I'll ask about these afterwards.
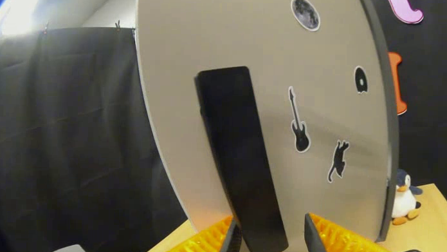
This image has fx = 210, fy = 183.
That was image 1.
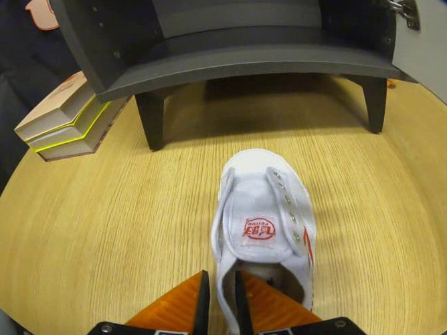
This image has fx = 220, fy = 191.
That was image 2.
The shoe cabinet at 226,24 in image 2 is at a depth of 35.0 centimeters.
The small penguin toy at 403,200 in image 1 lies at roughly 42.5 centimeters from the camera.
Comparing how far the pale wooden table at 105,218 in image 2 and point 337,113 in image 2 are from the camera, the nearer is the pale wooden table at 105,218 in image 2.
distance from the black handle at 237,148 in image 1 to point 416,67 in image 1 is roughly 88.9 centimeters
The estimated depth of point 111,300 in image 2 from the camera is 15.0 centimeters.
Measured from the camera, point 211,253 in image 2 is 17.8 centimeters away.
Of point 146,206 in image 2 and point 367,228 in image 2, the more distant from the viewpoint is point 146,206 in image 2.
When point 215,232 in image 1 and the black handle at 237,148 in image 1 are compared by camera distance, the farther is the black handle at 237,148 in image 1.
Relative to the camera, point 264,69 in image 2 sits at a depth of 17.8 centimeters.
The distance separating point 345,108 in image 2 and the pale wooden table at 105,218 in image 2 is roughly 38.1 centimeters.
